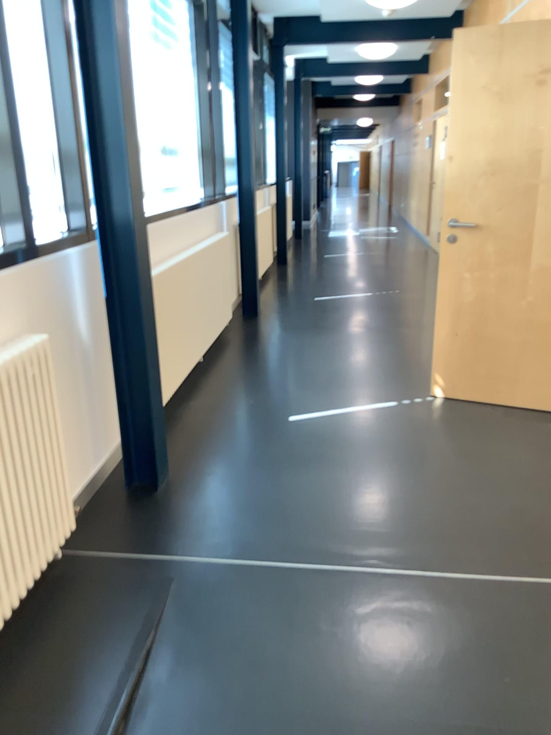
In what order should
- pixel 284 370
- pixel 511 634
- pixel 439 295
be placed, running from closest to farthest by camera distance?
pixel 511 634 < pixel 439 295 < pixel 284 370

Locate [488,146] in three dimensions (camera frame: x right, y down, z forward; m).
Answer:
(1.12, -1.11, 3.15)

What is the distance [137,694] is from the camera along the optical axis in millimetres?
1681

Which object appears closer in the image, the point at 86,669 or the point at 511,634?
the point at 86,669

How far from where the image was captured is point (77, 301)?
245 centimetres

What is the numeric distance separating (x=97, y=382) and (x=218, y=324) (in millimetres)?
2231

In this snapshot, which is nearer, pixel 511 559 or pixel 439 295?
pixel 511 559

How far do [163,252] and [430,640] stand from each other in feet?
8.33

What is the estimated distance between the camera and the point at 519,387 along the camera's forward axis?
3432 millimetres

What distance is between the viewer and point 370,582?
2.08 m

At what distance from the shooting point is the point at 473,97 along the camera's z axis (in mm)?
3129

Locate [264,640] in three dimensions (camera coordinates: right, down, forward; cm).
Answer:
(-3, 87, 186)

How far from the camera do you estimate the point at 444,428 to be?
3283mm

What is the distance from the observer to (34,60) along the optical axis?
2355mm

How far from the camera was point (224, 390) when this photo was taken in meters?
3.92

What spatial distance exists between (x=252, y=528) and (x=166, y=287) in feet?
5.31

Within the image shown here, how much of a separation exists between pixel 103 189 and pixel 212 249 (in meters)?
2.30

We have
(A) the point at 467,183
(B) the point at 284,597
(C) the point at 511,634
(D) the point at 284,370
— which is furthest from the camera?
(D) the point at 284,370

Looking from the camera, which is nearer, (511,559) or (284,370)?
(511,559)

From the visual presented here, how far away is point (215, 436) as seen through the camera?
329 centimetres

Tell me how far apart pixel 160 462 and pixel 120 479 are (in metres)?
0.23

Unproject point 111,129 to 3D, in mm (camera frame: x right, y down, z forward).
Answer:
(-610, -864, 2264)

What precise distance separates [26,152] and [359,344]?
3.04 m
